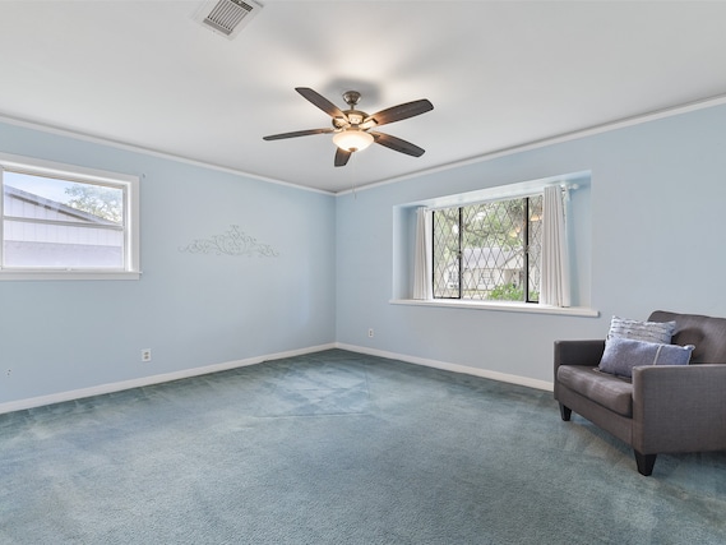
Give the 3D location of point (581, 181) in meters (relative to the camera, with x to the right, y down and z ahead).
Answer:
(2.24, -0.93, 3.74)

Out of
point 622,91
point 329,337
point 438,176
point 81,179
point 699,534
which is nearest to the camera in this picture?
point 699,534

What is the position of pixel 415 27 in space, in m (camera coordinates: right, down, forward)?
(0.29, -1.33, 2.03)

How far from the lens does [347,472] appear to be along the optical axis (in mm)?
2200

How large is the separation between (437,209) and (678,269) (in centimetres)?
283

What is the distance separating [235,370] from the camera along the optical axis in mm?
4606

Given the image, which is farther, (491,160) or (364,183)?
(364,183)

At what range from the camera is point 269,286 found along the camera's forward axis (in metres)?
5.18

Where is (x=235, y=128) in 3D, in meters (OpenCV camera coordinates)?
(-1.16, -1.32, 3.48)

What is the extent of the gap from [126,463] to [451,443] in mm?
2053

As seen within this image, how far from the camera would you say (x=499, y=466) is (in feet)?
7.28

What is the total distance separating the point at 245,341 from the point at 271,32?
146 inches

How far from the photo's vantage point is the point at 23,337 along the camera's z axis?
3406 millimetres

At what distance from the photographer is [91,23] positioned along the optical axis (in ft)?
6.88

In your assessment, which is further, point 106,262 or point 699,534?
point 106,262

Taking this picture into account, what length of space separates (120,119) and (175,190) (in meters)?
1.06

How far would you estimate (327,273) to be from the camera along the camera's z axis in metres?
5.86

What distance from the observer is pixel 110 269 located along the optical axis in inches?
153

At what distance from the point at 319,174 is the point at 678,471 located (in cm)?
443

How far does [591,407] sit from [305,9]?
294 centimetres

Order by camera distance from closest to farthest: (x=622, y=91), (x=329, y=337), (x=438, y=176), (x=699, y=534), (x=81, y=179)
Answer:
(x=699, y=534), (x=622, y=91), (x=81, y=179), (x=438, y=176), (x=329, y=337)

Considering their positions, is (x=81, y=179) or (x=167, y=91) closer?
(x=167, y=91)

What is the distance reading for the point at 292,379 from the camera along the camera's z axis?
4178 mm
